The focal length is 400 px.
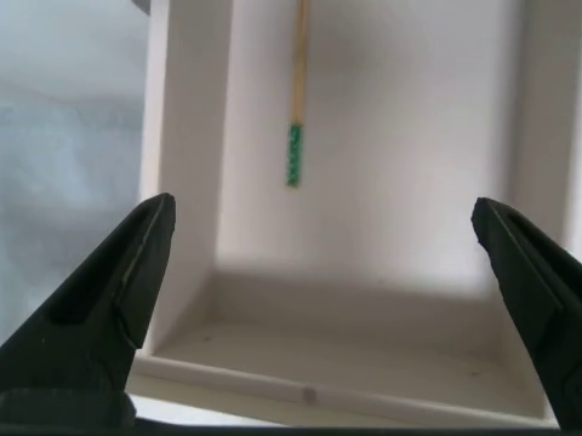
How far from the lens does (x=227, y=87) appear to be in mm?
460

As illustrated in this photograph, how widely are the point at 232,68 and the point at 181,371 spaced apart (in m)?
0.328

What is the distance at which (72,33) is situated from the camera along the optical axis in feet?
1.305

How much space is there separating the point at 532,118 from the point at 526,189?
6.5 centimetres

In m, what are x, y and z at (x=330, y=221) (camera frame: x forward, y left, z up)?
(0.454, -0.046, -0.004)

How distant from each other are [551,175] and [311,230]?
241mm

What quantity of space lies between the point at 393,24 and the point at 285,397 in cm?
39.2

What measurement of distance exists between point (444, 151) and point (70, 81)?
520mm

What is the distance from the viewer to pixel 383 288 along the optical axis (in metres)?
0.444

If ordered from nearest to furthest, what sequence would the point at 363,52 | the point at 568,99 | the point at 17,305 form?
the point at 568,99
the point at 363,52
the point at 17,305

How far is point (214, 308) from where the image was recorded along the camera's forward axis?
0.476 meters

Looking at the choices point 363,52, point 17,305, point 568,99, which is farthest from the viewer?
point 17,305

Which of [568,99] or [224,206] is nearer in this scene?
[568,99]

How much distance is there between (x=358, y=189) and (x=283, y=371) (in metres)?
0.214

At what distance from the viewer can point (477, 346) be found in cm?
41.7

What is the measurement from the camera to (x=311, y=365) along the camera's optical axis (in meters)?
0.353

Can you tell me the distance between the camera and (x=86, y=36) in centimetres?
40.6

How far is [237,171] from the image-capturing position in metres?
0.470

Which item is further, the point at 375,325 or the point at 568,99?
the point at 375,325

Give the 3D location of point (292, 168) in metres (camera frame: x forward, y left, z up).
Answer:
(0.458, -0.003, 0.056)

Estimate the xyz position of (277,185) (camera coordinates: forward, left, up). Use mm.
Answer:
(465, 15, 37)

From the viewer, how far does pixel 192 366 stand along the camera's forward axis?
0.331 m

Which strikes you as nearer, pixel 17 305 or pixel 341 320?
pixel 341 320
